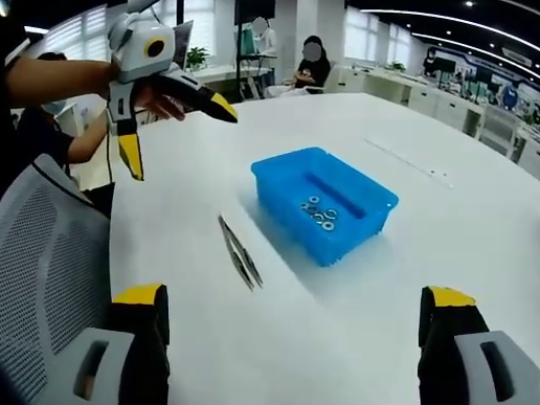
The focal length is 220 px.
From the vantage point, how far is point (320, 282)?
0.215m

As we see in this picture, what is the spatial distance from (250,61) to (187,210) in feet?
7.618

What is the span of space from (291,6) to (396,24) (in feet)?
9.911

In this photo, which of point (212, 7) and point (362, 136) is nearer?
point (362, 136)

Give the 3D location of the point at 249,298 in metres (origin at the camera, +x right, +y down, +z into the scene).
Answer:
(-0.022, 0.094, 0.203)

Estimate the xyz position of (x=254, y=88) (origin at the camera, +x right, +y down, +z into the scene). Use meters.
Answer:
(-0.193, -1.233, 2.184)

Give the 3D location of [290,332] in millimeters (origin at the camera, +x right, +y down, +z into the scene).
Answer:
(15, 117, 174)

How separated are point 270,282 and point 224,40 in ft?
14.233

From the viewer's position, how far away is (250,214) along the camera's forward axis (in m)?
0.301

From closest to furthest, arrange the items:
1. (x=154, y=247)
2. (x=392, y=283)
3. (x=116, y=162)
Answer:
1. (x=392, y=283)
2. (x=154, y=247)
3. (x=116, y=162)

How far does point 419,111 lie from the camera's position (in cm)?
200.8

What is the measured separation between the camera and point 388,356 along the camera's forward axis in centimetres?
14.1

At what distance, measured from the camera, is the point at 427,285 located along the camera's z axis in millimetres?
191

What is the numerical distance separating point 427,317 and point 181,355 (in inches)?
7.53

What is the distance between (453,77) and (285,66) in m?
3.600

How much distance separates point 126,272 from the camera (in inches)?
8.59

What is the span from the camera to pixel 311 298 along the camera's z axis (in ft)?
0.658

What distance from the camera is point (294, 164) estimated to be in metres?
0.340

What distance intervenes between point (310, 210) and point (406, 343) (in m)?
0.208

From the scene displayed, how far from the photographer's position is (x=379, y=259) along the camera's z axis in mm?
230

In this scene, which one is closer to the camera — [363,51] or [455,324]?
[455,324]

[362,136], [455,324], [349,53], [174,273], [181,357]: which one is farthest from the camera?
[349,53]

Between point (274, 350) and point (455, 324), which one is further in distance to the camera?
point (274, 350)
